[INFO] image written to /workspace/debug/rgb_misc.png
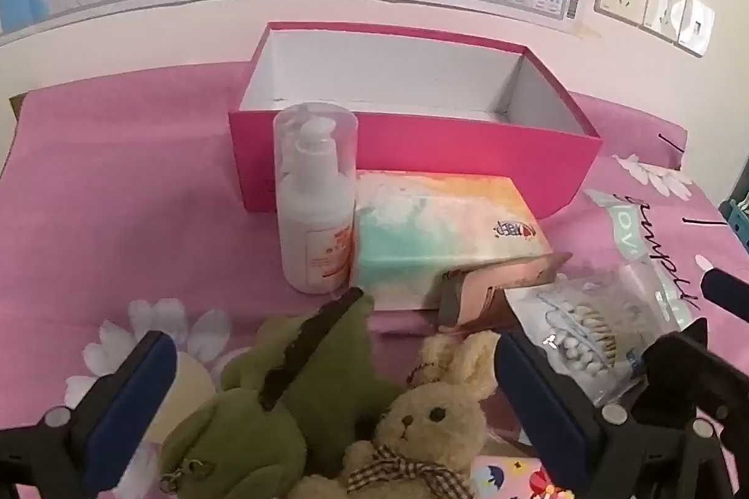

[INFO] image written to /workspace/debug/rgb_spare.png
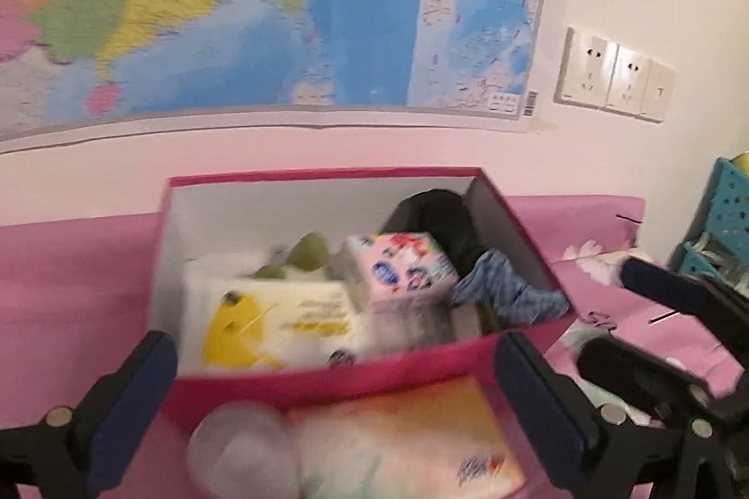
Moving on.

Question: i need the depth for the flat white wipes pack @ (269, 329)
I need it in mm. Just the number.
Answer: 227

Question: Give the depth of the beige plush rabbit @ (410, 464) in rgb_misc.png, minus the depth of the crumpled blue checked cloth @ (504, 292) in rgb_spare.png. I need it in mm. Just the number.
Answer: -95

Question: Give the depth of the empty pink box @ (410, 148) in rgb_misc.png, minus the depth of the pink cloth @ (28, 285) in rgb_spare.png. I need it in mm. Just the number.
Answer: -51

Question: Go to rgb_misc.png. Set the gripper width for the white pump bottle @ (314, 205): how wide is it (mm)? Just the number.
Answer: 43

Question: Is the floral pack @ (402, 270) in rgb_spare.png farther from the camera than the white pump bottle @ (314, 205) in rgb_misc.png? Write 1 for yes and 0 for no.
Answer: 1

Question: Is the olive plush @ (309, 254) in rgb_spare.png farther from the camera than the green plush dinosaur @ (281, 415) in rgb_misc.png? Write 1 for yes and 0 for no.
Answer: 1

